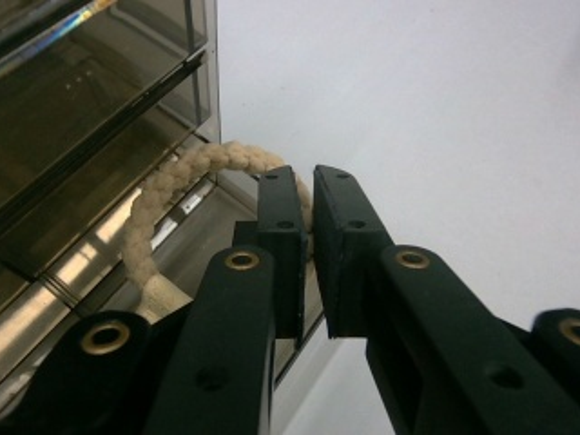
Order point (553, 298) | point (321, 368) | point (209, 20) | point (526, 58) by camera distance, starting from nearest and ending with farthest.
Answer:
point (209, 20) < point (321, 368) < point (553, 298) < point (526, 58)

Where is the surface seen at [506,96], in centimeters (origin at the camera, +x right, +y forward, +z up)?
(12.1, 22.3, 6.7)

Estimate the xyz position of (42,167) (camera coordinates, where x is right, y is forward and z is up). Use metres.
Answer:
(-0.057, 0.088, 0.011)

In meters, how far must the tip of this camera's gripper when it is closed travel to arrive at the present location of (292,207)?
0.020

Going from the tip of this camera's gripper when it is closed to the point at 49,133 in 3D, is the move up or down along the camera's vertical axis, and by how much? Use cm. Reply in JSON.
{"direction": "up", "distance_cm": 2.1}

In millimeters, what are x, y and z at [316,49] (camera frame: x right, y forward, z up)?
(15, 220, 94)

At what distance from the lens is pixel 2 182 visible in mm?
80

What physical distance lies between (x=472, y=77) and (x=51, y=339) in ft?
0.795

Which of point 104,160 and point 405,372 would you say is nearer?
point 405,372

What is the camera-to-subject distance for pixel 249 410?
0.046 meters

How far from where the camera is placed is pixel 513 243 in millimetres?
184

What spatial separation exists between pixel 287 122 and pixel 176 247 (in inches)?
3.30

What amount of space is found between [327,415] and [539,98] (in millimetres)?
205

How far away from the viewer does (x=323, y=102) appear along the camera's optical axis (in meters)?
0.205

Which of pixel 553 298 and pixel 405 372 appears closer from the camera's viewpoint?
pixel 405 372

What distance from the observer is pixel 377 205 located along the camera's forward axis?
0.600 ft

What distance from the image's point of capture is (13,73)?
0.067 meters

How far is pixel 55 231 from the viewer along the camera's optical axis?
0.107 meters

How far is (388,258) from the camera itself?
76mm

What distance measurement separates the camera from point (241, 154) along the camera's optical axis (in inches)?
4.52

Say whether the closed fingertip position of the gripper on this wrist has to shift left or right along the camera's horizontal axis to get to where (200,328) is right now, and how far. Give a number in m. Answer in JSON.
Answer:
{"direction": "left", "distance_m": 0.019}

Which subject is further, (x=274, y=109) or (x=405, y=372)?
(x=274, y=109)

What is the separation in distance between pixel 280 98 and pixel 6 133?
14.5 cm

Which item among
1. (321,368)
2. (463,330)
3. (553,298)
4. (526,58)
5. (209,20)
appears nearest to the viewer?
(463,330)

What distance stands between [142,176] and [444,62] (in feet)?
0.608

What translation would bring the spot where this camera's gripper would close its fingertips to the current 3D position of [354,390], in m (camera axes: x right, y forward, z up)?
(0.018, 0.036, -0.063)

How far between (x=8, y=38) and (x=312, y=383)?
13.6 centimetres
